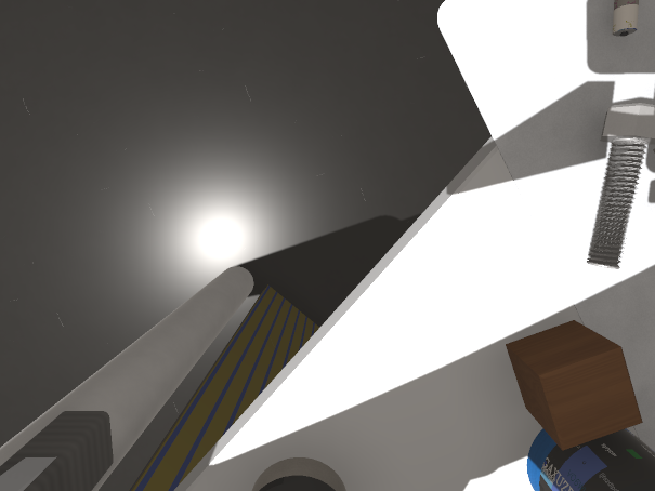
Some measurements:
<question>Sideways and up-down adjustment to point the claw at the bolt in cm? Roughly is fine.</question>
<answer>Right by 13 cm, then up by 5 cm.</answer>
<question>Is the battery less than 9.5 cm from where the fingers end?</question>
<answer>No.</answer>
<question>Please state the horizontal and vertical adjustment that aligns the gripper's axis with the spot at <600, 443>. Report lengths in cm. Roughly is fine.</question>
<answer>Right by 13 cm, then down by 9 cm.</answer>
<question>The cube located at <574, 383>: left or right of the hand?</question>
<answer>Right.</answer>
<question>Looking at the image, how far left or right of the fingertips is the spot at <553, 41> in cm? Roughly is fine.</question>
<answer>Right by 10 cm.</answer>
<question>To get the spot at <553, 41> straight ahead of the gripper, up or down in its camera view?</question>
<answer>Up.</answer>
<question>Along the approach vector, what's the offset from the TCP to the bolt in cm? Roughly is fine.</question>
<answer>14 cm.</answer>
